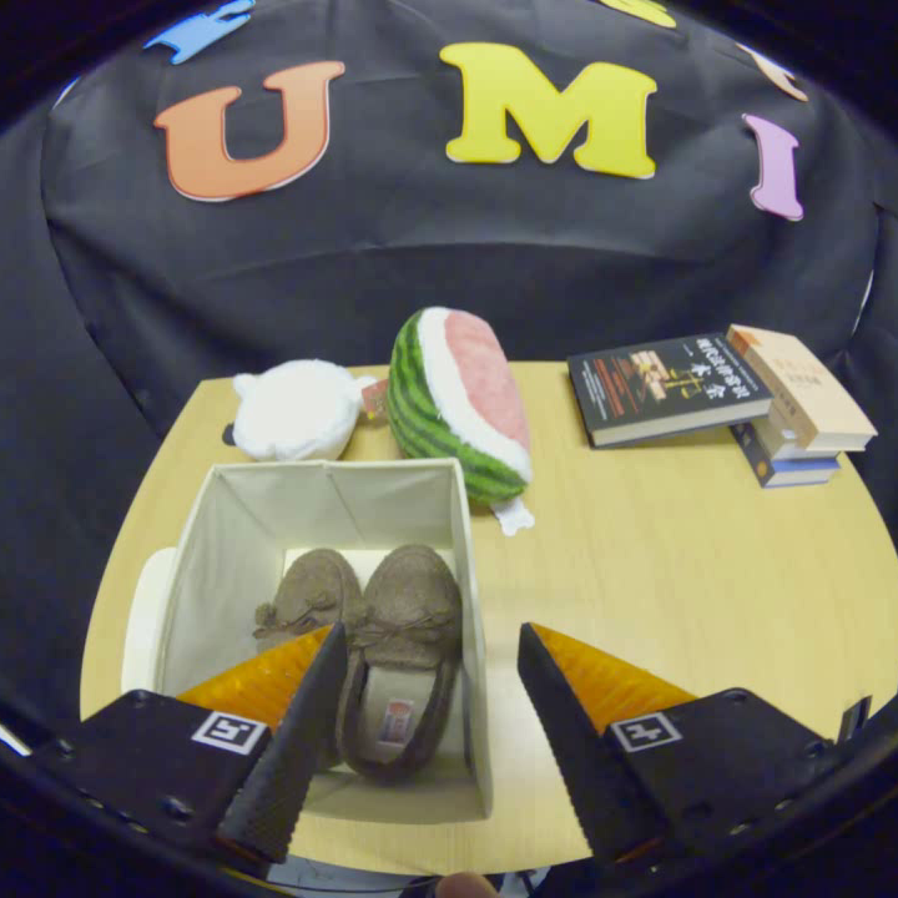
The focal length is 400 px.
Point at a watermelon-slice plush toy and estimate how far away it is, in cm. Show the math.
Position in the image: (454, 397)
Edge pixels: (395, 439), (522, 407)
Size in pixels = sqrt((522 - 395)^2 + (439 - 407)^2) = 131 px
True size: about 13.5 cm
Depth = focal length * true size / size in pixels = 400 * 13.5 / 131 = 41.2 cm
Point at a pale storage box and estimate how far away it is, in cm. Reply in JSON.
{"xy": [277, 509], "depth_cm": 31.6}
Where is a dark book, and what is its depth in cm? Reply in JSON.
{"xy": [665, 388], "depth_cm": 46.7}
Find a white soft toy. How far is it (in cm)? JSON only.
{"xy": [299, 409], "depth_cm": 40.5}
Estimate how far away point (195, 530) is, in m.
0.236
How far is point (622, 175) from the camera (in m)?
0.447
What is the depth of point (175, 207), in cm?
43.3
